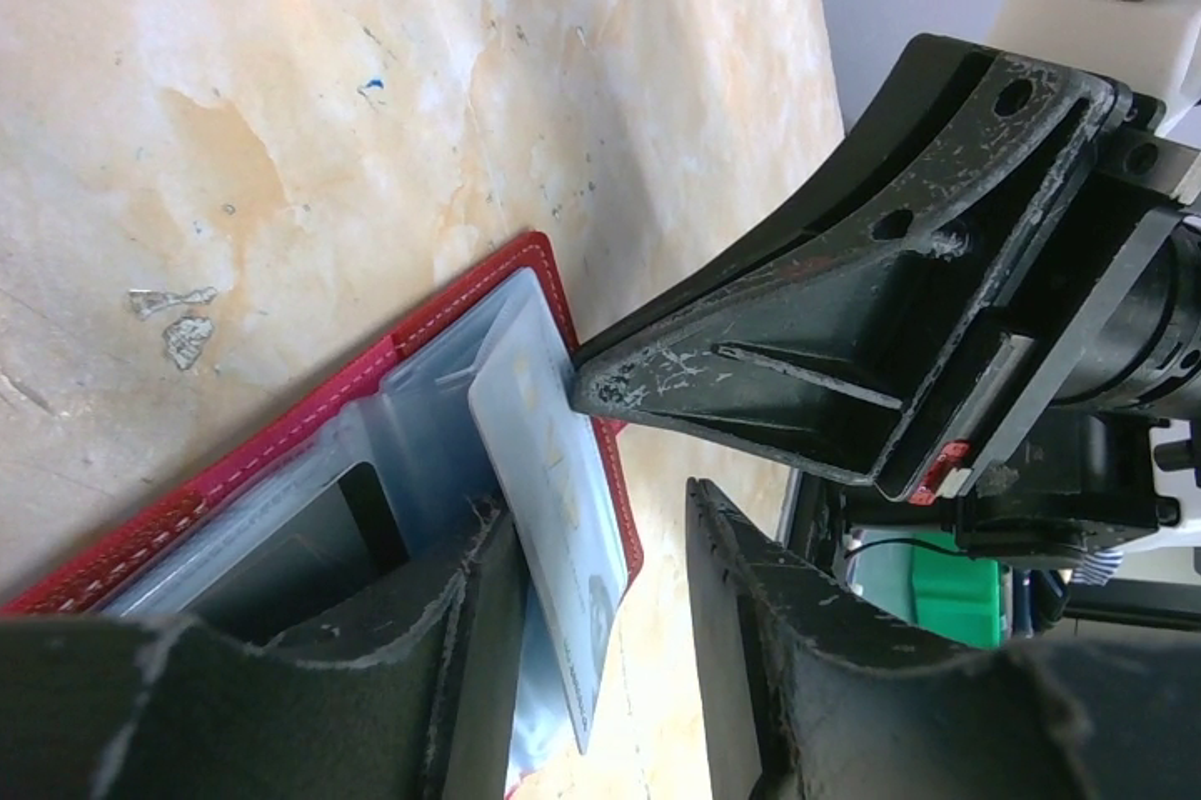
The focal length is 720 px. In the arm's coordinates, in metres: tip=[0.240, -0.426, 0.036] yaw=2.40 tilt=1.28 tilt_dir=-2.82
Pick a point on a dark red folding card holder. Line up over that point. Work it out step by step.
Dark red folding card holder: pixel (95, 574)
Going straight down, the gripper lands at: (567, 493)
Offset right in the picture ≈ -0.085 m
Offset up in the picture ≈ -0.010 m
Picture right, in the arm's axes = (cos(yaw), sin(yaw)) = (cos(2.40), sin(2.40)) = (-0.737, 0.675)
Picture up, in the arm's axes = (-sin(yaw), cos(yaw)) = (-0.675, -0.737)
Move = offset right × picture right + offset up × picture up = -0.085 × (-0.737, 0.675) + (-0.010) × (-0.675, -0.737) = (0.069, -0.050) m
Goal = tip + move = (0.240, -0.426) + (0.069, -0.050) = (0.309, -0.476) m
Distance to move = √(0.069² + (-0.050)²) = 0.085 m
Lined up before the move (within 0.02 m)? 0.085 ≥ 0.02, so no
